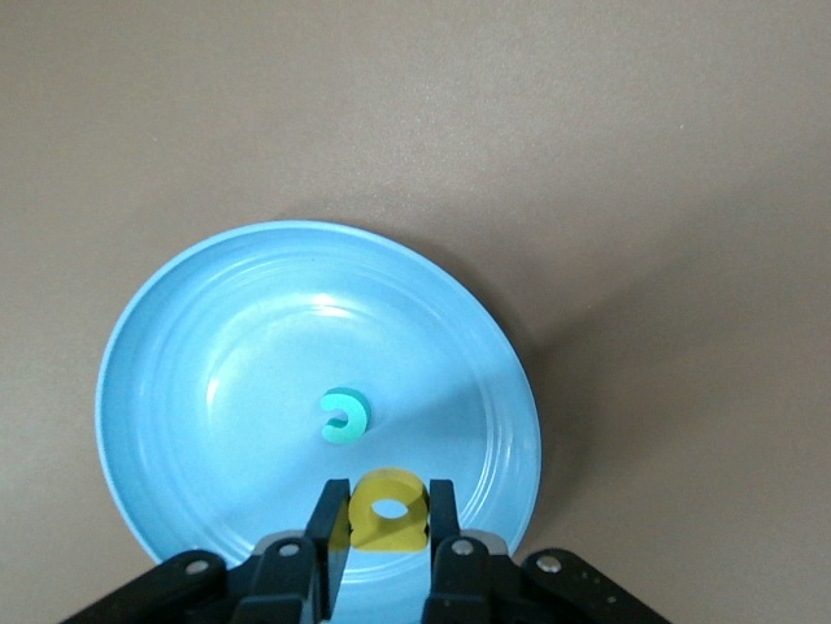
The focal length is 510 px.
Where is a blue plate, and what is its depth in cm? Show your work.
Position in the image: (273, 315)
Endpoints: (96, 401), (524, 379)
Size in the image = √((524 − 96)² + (401 − 379)²) = 429 px
Actual size ≈ 18.7 cm
Depth = focal length × actual size ÷ size in the image = 510 × 18.7 ÷ 429 = 22.2 cm
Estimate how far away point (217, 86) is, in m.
0.21
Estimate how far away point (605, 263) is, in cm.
20.9
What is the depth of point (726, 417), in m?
0.22
